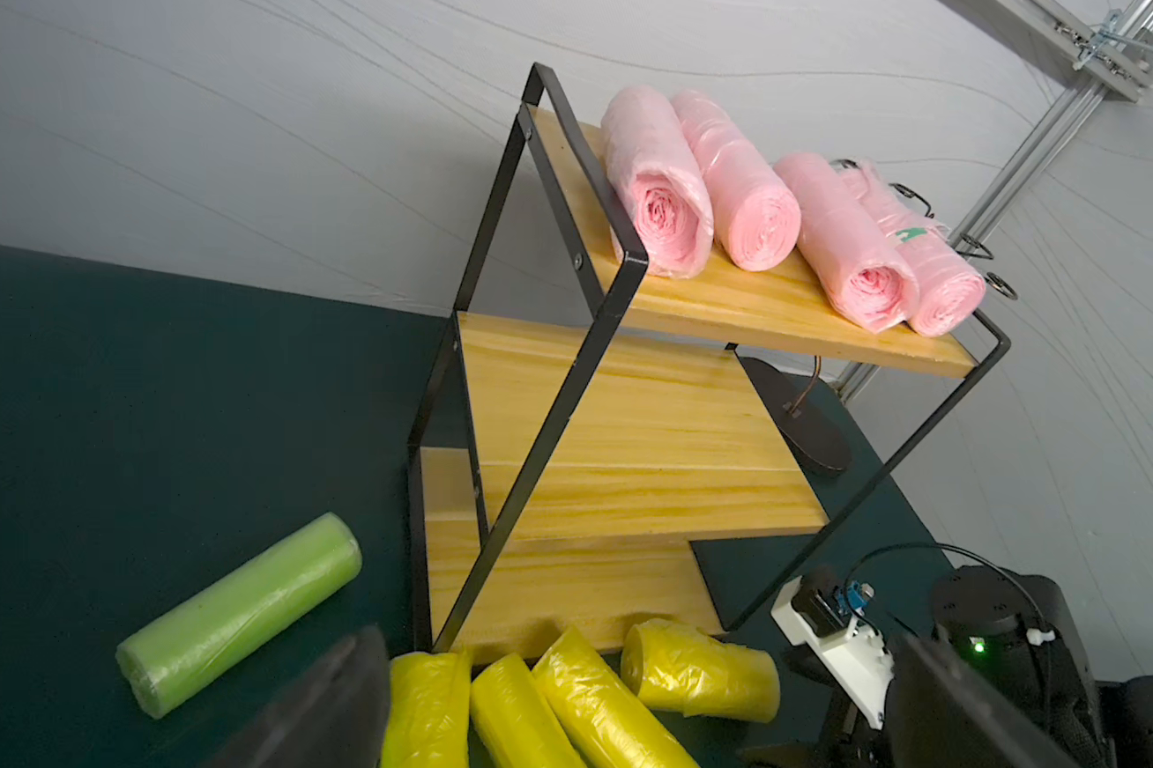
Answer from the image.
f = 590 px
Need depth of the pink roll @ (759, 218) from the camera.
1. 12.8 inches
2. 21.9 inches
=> 1
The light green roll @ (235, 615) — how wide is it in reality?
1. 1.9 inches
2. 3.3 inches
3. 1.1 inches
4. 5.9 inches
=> 1
